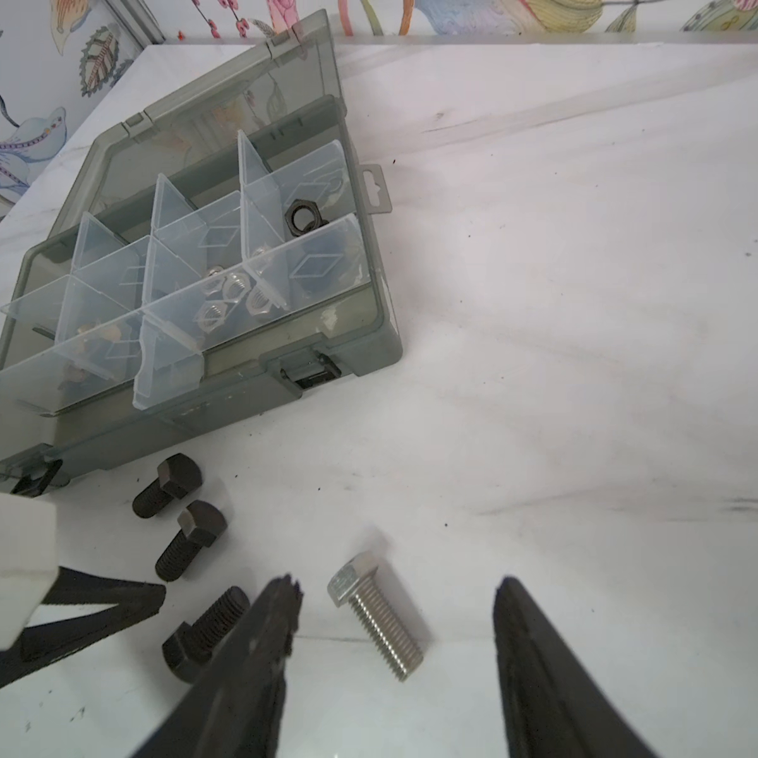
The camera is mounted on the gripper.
The grey organizer box at (191,419) is located 0.203 m from the end effector's fingertips.
